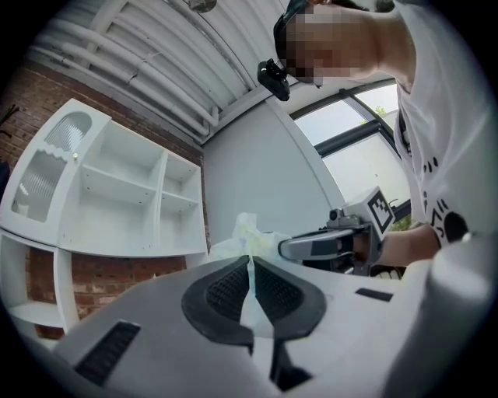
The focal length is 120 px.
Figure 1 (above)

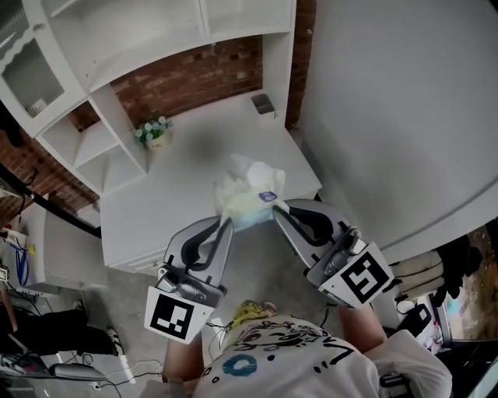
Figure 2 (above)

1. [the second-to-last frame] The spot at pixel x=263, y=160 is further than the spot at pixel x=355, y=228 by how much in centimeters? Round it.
~85 cm
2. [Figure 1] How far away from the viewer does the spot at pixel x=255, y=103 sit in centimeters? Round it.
~122 cm
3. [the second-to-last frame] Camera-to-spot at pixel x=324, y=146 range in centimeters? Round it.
~96 cm
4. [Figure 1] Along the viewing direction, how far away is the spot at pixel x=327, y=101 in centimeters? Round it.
~109 cm
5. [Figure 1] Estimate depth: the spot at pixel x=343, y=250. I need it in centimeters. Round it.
~13 cm
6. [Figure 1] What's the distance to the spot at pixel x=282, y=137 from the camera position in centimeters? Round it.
~95 cm
